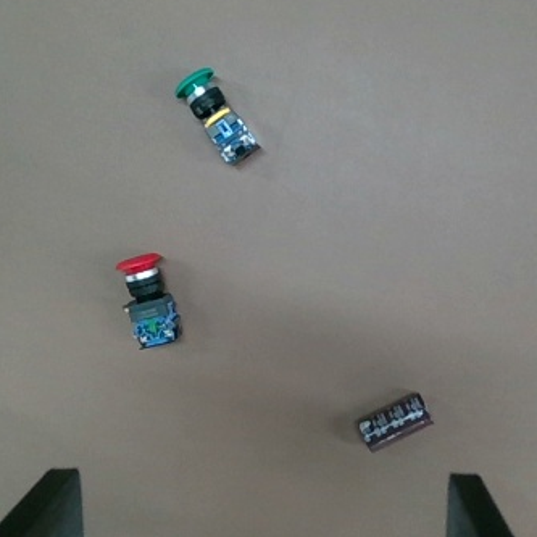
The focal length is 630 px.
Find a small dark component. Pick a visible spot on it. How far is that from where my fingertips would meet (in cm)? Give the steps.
Where the fingertips would meet: at (270, 489), depth ~ 16.4 cm
Small dark component: at (402, 416), depth ~ 54.3 cm
Ahead = object depth - fingertip depth = 54.3 - 16.4 = 37.9 cm
Right of the fingertips ~ 8.9 cm
Down from the fingertips ~ 7.5 cm
Straight-line distance = sqrt(ahead**2 + right**2 + down**2) = sqrt(37.9**2 + 8.9**2 + 7.5**2) = 39.6 cm
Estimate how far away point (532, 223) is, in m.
0.547
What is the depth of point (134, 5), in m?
0.541
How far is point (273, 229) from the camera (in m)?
0.555
